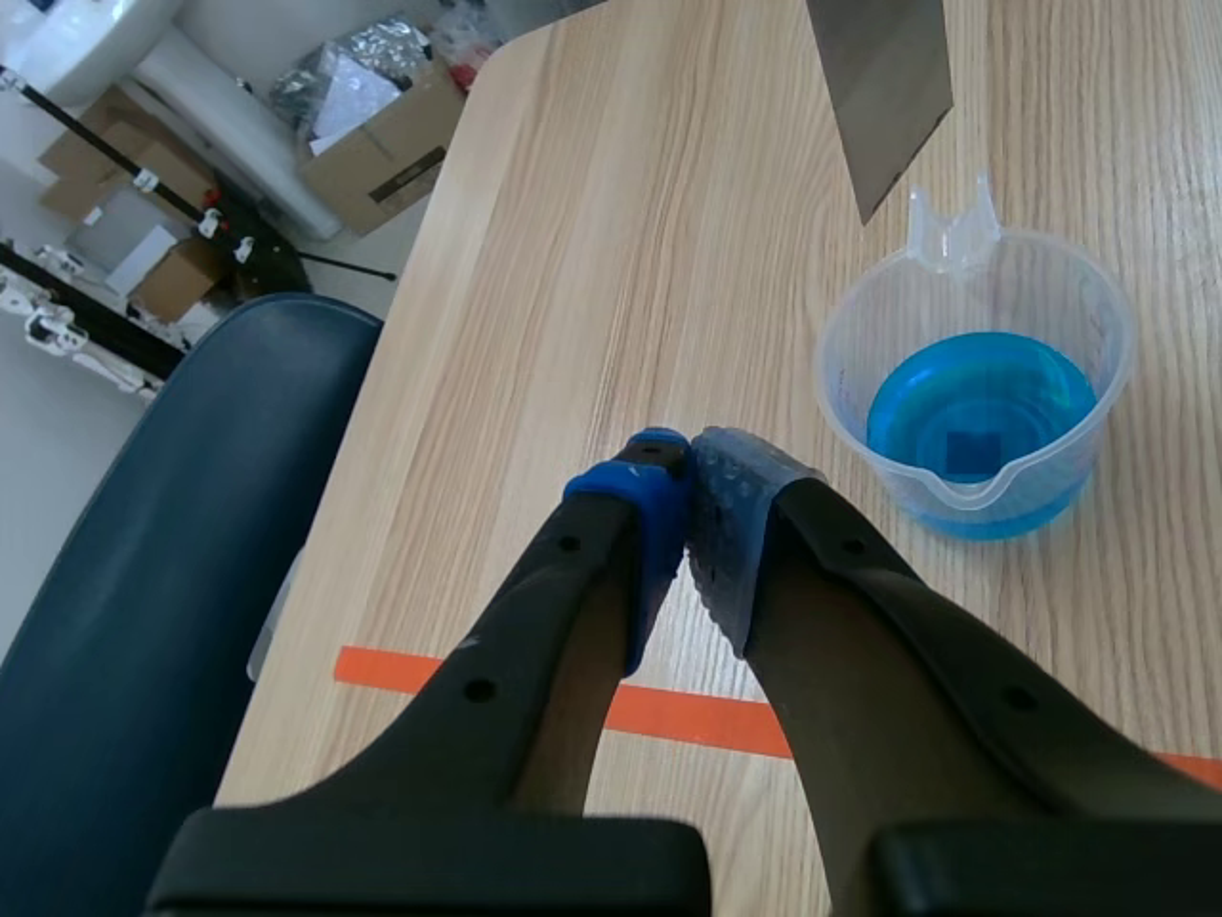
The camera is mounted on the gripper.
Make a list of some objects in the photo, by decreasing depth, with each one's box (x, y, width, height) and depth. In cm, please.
- cardboard box: [300, 65, 164, 170]; 200.5 cm
- cardboard box: [40, 90, 176, 134]; 199.6 cm
- cardboard box: [132, 237, 101, 86]; 192.5 cm
- clear plastic bag: [432, 0, 70, 92]; 190.3 cm
- dark blue chair: [0, 294, 382, 623]; 46.1 cm
- orange tape strip: [334, 646, 888, 145]; 30.2 cm
- blue liquid: [867, 332, 229, 207]; 28.9 cm
- clear plastic measuring cup: [815, 176, 319, 365]; 28.5 cm
- gray metal blade: [808, 0, 145, 224]; 16.2 cm

